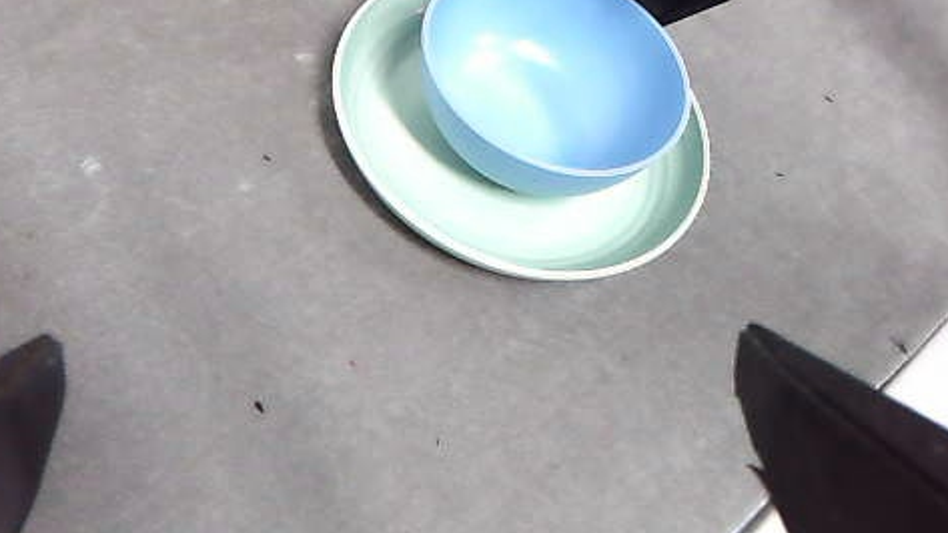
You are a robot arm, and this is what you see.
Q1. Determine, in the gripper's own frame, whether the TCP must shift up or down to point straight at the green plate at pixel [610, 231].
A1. down

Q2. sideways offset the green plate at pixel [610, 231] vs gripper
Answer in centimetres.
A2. right by 10.3cm

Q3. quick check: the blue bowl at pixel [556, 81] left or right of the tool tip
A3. right

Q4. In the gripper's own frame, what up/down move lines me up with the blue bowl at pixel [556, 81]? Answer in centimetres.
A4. down by 7.5cm

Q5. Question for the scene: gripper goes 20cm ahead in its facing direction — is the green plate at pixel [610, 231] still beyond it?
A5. yes

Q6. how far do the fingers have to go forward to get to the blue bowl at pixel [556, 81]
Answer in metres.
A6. roughly 0.374m

